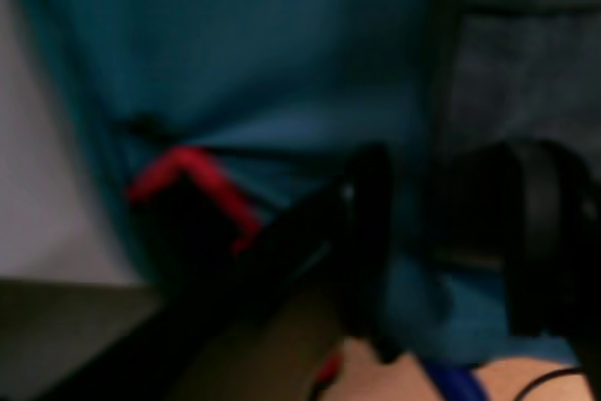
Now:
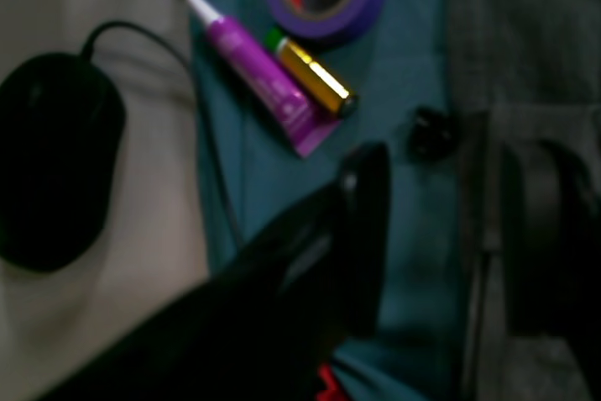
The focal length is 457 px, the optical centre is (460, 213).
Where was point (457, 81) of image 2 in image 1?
out of view
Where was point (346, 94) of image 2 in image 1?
out of view
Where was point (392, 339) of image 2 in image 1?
[337, 162]
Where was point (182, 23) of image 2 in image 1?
out of view
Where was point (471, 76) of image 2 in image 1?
out of view
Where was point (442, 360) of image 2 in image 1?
[410, 191]
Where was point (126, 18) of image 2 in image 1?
out of view
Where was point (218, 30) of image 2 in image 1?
out of view
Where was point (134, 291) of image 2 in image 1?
out of view
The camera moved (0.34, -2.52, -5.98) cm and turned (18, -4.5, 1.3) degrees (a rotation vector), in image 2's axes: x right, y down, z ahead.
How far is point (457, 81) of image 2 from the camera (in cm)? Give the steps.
Match in image 1: out of view, so can't triangulate
Depth by eye ≈ 19.8 cm
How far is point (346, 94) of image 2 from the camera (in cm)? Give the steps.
Match in image 1: out of view, so can't triangulate
Depth by eye ≈ 19.9 cm
